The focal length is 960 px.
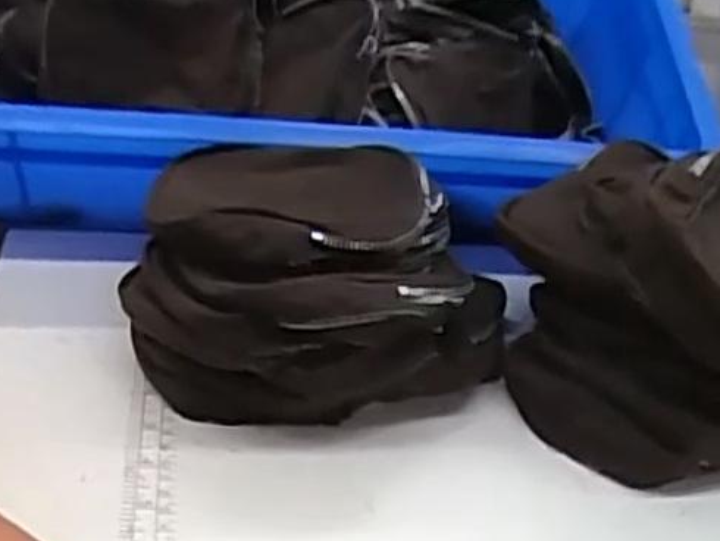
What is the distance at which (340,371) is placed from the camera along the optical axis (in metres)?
0.436

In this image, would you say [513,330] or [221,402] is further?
[513,330]

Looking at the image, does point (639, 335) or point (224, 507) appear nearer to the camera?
point (224, 507)

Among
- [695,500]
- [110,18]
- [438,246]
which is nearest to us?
[695,500]

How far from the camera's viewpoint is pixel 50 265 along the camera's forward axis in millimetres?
552

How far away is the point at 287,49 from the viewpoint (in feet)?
2.198

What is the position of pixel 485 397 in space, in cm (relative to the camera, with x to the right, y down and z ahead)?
(6.5, 6.6, 49.7)

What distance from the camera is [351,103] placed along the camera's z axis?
61.4cm

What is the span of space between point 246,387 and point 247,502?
55 millimetres

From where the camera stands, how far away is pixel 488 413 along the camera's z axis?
1.601 feet

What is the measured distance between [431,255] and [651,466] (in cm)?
15.0

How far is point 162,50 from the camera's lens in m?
0.672

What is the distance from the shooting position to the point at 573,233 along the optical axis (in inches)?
19.89

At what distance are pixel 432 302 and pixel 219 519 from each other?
0.143 metres

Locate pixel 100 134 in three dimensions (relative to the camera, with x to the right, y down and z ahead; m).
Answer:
(-0.143, -0.075, 0.543)

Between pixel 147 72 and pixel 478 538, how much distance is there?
40.9 centimetres

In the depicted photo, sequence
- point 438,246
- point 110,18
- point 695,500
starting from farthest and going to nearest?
point 110,18 > point 438,246 > point 695,500

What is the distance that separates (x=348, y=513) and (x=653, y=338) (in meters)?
0.176

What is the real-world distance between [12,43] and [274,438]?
353 mm

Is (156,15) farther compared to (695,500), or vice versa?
(156,15)

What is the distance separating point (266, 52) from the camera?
678 millimetres

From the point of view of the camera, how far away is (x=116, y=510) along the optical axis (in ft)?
1.334

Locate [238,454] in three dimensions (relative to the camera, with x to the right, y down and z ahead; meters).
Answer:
(-0.055, 0.084, 0.438)
